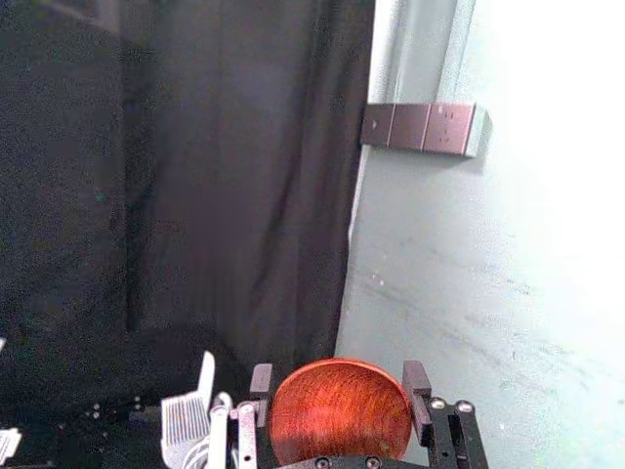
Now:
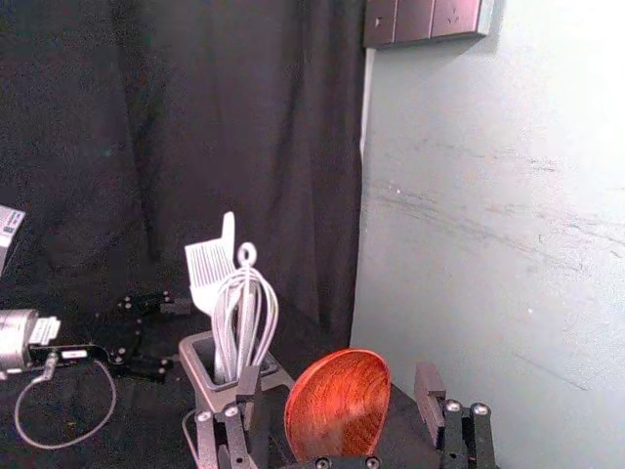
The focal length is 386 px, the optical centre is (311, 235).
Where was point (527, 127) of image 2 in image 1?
[507, 248]
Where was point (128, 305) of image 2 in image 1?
[97, 413]
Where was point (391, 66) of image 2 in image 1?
[383, 164]
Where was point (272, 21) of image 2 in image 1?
[276, 113]
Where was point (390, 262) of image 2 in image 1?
[368, 350]
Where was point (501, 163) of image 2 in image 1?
[481, 277]
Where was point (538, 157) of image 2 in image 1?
[515, 278]
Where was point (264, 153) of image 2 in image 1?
[254, 232]
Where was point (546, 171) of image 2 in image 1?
[522, 293]
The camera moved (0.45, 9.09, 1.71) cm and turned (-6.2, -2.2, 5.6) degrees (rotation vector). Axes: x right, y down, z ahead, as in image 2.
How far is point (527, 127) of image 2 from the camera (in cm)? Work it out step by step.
Match in image 1: (507, 248)
Lens distortion: small
Without the rotation = (507, 248) rotated by (6.2, 2.2, -5.6) degrees = (525, 186)
Disparity in y = 186 − 127 = 59 px
Pixels from centre = 186 − 235 = -49 px
Depth = (focal length × move down − pixels from centre × move ahead) / disparity = (386 × 9.09 − (-49) × 1.71) / 59 = (3508.74 − (-83.79)) / 59 = 3592.53 / 59 = 60.9 cm
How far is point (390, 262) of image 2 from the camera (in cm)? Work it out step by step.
Match in image 1: (368, 350)
Lens distortion: small
Without the rotation = (368, 350) rotated by (6.2, 2.2, -5.6) degrees = (390, 300)
Disparity in y = 300 − 262 = 38 px
Pixels from centre = 300 − 235 = 65 px
Depth = (focal length × move down − pixels from centre × move ahead) / disparity = (386 × 9.09 − 65 × 1.71) / 38 = (3508.74 − 111.15) / 38 = 3397.59 / 38 = 89.4 cm
